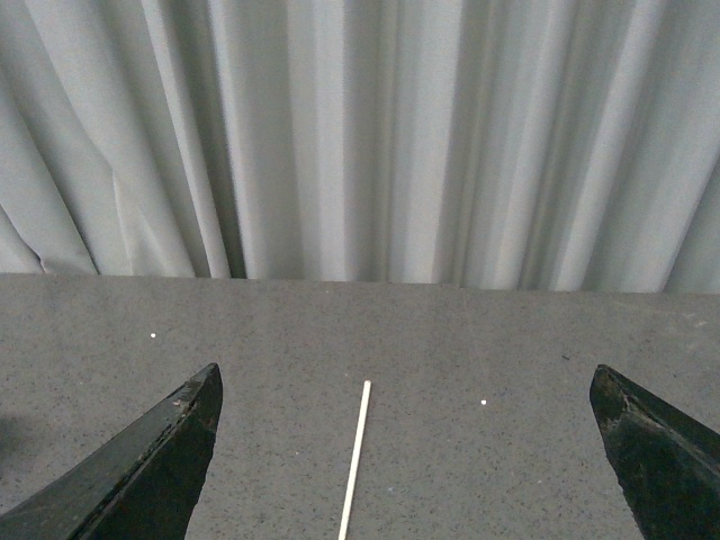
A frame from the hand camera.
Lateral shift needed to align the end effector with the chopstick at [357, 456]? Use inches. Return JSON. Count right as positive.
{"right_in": -0.5}

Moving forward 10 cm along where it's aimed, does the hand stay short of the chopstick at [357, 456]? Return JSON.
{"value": true}

